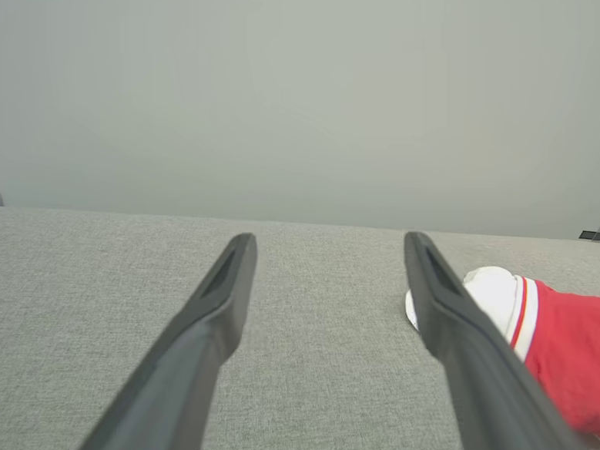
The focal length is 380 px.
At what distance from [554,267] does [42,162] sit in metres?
0.78

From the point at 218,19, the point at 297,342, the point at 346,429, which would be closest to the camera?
the point at 346,429

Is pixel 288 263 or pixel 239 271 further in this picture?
pixel 288 263

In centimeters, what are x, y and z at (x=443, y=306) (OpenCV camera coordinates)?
(3.0, 1.7, 7.9)

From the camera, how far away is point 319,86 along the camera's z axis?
0.59 meters

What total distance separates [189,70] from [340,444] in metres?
0.54

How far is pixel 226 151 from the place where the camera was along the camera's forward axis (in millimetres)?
638

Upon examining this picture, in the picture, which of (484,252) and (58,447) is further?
(484,252)

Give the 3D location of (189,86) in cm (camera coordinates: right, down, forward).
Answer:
(-17.1, -21.4, 58.0)

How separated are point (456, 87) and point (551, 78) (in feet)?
0.55

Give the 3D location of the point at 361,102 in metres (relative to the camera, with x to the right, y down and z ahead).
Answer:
(0.100, -0.202, 0.609)

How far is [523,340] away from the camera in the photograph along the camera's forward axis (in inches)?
10.41

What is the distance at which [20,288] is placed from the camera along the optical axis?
0.29 metres

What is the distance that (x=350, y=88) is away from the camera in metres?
0.60

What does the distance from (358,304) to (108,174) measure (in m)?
0.52

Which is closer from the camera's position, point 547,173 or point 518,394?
point 518,394

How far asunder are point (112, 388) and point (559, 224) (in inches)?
33.92

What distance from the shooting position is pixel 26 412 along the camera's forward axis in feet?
0.68

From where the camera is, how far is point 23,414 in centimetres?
20.8

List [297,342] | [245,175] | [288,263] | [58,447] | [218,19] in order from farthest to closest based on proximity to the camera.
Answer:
1. [245,175]
2. [218,19]
3. [288,263]
4. [297,342]
5. [58,447]

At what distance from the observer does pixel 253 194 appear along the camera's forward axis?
2.241 feet

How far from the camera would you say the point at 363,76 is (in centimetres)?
58.8

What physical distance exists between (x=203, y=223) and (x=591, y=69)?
26.81 inches
